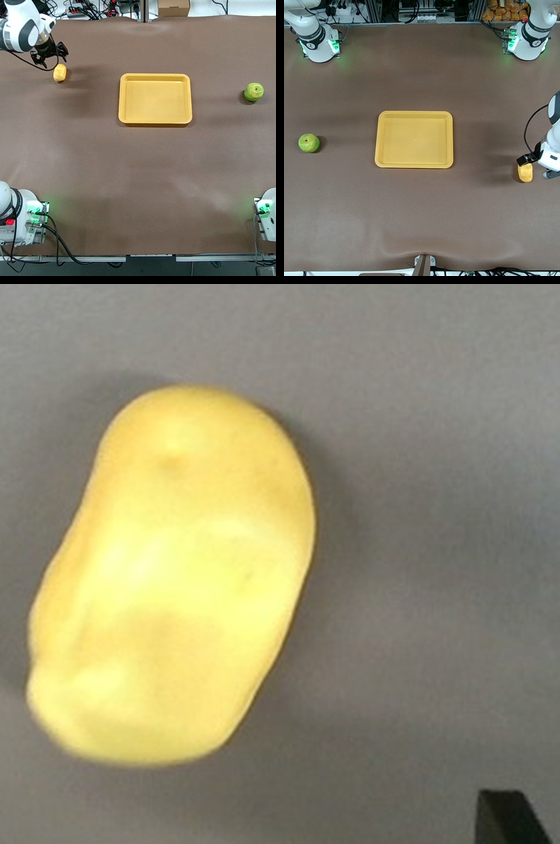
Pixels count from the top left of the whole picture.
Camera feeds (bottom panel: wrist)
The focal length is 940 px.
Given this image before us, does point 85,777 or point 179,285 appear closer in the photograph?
point 179,285

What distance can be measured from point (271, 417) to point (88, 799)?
0.111m

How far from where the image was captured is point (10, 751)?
0.807 ft

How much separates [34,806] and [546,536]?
0.151 meters

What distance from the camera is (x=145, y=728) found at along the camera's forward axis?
21.1 centimetres

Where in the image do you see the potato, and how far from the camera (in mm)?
(177, 577), 201 mm

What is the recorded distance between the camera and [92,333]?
8.93 inches

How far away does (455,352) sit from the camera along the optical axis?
232 millimetres

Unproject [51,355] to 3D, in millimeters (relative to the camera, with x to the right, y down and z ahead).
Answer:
(-57, -52, 227)

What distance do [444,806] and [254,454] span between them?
0.373ft

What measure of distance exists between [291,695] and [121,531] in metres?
0.073

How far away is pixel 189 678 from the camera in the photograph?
209 mm

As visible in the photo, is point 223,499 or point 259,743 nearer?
point 223,499

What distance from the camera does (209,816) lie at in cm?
25.4

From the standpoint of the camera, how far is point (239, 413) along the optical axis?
0.689ft

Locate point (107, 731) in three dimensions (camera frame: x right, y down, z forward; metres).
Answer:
(-0.039, 0.037, 0.210)

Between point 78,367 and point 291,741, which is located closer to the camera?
point 78,367

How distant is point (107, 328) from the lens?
0.744 feet
